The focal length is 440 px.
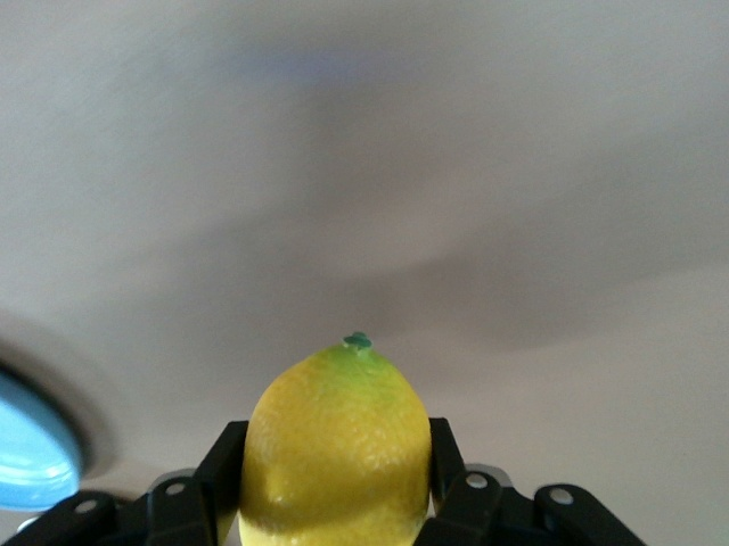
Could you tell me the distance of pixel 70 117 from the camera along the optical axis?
7.87 inches

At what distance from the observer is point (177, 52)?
17.6 centimetres

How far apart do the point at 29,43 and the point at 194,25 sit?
7.6 cm

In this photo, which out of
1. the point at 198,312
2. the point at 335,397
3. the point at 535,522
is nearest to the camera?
the point at 535,522

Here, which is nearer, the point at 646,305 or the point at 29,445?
the point at 646,305

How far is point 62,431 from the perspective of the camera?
1.053 ft

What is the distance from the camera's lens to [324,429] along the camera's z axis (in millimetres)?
120

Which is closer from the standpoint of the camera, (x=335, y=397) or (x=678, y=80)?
(x=335, y=397)

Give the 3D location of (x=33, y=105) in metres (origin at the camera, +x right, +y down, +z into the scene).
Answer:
(-0.152, -0.078, 0.199)

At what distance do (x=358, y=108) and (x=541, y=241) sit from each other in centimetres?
10.0

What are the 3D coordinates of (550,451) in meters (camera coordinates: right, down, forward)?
(0.118, 0.114, 0.282)

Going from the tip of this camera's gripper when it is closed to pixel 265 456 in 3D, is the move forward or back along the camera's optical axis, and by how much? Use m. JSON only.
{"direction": "back", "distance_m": 0.041}

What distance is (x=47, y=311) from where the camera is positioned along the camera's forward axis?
0.916 feet

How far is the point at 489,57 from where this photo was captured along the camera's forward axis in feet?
0.526

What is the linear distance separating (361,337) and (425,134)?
0.088 meters

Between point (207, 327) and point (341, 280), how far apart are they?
94 mm

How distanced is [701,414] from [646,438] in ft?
0.108

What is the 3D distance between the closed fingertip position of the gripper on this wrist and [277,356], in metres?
0.115

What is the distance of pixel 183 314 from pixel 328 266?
101 millimetres

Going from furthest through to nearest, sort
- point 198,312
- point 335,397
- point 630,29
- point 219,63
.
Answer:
point 198,312 → point 219,63 → point 630,29 → point 335,397

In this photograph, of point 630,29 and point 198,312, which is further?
point 198,312

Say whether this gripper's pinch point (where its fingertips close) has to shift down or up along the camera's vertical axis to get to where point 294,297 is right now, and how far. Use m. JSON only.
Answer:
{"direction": "up", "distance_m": 0.047}

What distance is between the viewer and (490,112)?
17.1 cm

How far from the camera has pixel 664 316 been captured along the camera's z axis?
212 mm

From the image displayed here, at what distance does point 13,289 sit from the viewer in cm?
27.3

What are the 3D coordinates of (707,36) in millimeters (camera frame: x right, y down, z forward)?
(114, -80, 147)

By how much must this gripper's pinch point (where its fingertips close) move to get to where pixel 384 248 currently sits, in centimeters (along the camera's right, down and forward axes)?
(1.9, -7.2, 5.0)
